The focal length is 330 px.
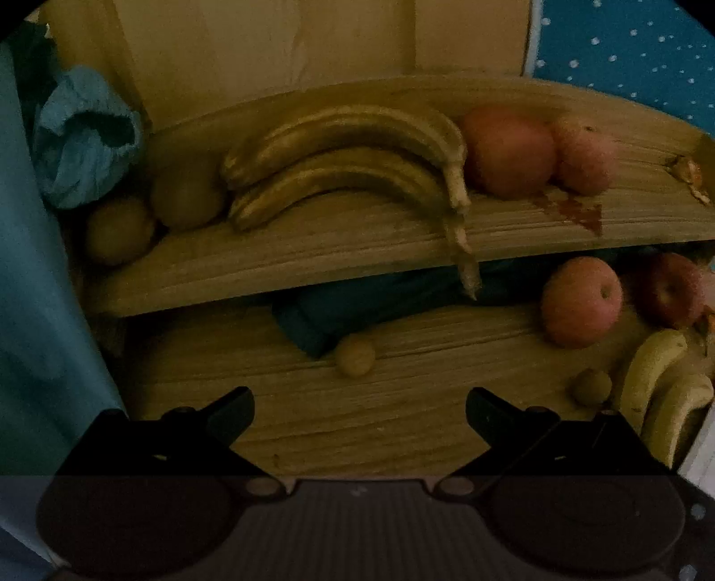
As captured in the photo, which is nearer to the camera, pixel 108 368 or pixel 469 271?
pixel 469 271

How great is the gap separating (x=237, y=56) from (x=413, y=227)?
6.81 inches

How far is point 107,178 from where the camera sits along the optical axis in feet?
0.516

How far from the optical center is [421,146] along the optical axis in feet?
0.565

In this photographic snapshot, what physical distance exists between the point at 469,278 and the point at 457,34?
0.576ft

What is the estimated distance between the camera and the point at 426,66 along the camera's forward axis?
188 mm

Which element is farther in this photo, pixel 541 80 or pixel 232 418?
pixel 541 80

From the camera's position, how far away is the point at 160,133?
0.182 meters

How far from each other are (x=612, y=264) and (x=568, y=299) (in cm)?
9.4

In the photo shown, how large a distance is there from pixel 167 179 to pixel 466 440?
0.261 meters

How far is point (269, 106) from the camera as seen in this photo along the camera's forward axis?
0.182 metres

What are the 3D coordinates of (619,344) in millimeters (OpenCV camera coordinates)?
(213, 28, 210)

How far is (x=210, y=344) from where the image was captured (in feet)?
0.790

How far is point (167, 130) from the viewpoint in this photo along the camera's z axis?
182 millimetres

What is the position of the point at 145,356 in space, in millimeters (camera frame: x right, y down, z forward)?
(-182, 40, 239)

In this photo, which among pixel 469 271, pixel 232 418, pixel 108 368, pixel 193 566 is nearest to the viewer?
pixel 193 566

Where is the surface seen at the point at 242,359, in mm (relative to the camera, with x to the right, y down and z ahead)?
(-86, 37, 232)

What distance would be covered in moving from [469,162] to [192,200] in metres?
0.179

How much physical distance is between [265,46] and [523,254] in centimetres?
22.4

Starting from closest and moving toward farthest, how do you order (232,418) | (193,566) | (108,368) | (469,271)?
(193,566) → (232,418) → (469,271) → (108,368)

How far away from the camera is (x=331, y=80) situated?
0.187m

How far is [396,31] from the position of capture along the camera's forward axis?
0.541ft

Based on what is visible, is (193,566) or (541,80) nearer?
(193,566)
